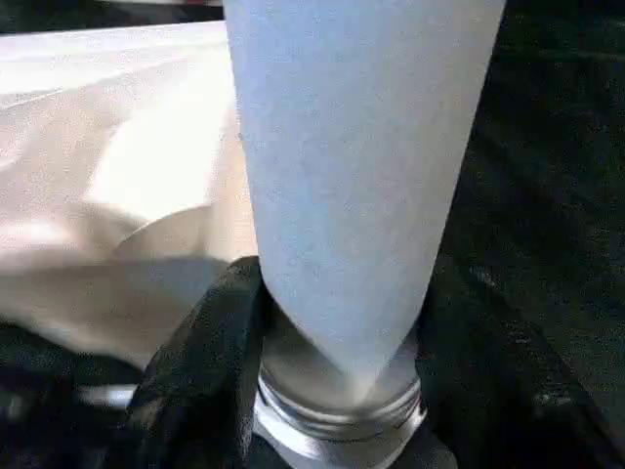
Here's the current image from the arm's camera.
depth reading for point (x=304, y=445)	101 mm
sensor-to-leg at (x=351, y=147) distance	55 mm
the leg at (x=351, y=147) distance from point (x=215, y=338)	41 mm
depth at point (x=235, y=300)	78 mm
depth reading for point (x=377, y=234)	64 mm
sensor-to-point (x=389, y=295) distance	75 mm
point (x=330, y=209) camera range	62 mm
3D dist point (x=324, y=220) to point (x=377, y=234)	9 mm
